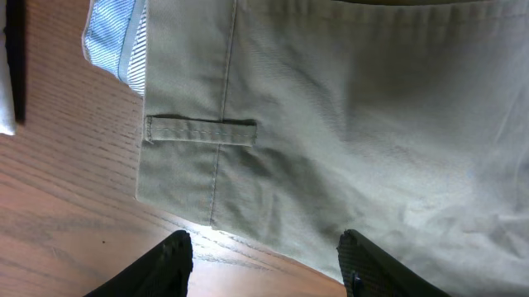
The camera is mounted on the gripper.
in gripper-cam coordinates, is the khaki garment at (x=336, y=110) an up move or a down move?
Up, toward the khaki garment at (x=336, y=110).
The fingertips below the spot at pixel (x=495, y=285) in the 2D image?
No.
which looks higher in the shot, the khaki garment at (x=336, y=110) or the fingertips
In the shot, the khaki garment at (x=336, y=110) appears higher than the fingertips.
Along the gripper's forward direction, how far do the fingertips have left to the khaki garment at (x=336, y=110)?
Roughly 8.5 cm ahead of the tips.
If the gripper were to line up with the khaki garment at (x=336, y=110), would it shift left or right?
Right, as far as I can tell.
